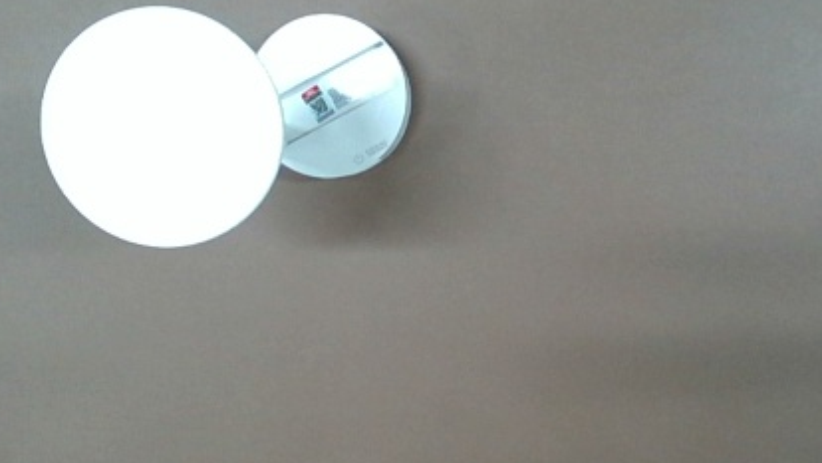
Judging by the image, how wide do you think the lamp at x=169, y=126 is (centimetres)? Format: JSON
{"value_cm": 10.0}

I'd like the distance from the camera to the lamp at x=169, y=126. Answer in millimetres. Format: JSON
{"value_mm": 376}

